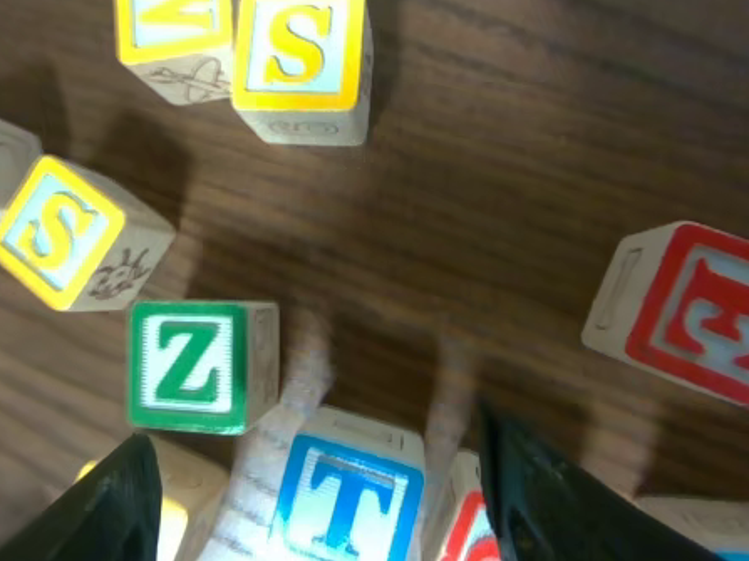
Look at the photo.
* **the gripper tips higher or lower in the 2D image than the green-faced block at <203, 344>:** Lower
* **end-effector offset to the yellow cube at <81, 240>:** Left by 0.055 meters, up by 0.023 meters and forward by 0.053 meters
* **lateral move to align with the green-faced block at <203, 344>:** Left by 0.024 meters
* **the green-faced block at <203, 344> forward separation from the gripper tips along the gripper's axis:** 0.036 meters
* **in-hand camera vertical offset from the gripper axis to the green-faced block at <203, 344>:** Up by 0.004 meters
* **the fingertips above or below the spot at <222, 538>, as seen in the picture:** Above
